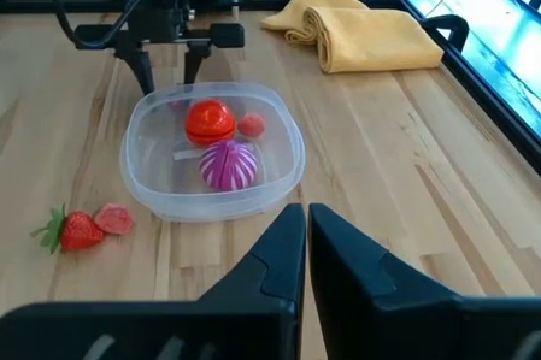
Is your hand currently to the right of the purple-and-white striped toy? yes
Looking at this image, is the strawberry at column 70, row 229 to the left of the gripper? yes
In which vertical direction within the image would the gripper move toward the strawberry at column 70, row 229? down
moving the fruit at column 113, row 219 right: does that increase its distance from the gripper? no
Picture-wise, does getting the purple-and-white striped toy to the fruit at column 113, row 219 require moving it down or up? down
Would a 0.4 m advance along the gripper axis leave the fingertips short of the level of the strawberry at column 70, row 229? no
